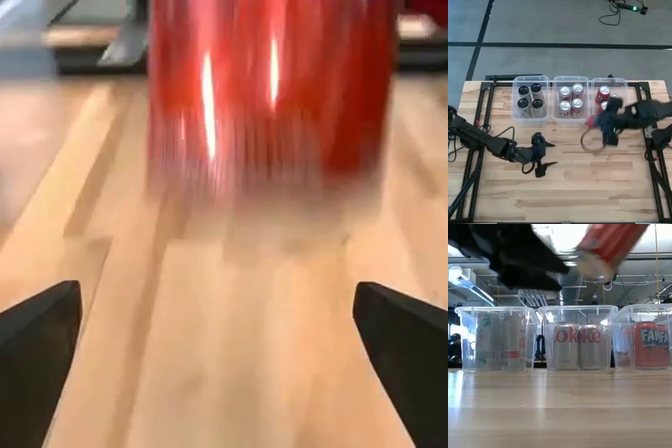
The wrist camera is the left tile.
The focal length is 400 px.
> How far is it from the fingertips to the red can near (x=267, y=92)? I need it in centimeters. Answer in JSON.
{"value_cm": 5.4}
